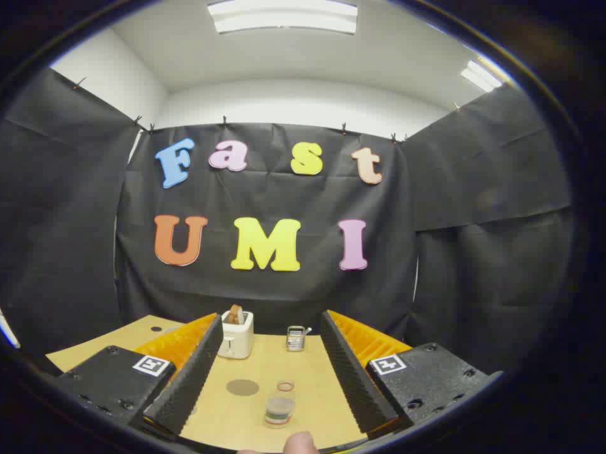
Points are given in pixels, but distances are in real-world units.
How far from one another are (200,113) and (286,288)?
5.312 ft

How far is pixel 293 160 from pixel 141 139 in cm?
114.9

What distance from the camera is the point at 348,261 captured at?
1007 millimetres

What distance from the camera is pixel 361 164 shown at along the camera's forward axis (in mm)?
1165

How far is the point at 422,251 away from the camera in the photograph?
1027 mm

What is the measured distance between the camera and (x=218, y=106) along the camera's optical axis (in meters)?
1.32

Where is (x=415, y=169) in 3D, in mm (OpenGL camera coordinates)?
(719, 411, -1126)

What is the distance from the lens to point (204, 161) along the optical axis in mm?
1074

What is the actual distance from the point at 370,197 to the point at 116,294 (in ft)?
5.26

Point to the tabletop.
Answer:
(315, 378)

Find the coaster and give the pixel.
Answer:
(242, 387)

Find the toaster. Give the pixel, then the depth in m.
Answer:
(237, 335), 0.559 m

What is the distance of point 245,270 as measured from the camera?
93.8 cm

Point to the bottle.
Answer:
(279,407)

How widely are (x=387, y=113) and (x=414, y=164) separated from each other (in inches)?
29.38

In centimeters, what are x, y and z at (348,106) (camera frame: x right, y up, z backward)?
(42.5, 114.0, -141.1)

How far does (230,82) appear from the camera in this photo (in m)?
1.42

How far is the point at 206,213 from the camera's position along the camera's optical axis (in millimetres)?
995

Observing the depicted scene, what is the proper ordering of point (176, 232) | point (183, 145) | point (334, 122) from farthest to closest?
point (334, 122) > point (183, 145) > point (176, 232)

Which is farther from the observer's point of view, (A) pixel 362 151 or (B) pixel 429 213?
(A) pixel 362 151

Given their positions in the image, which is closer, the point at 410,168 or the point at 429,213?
the point at 429,213
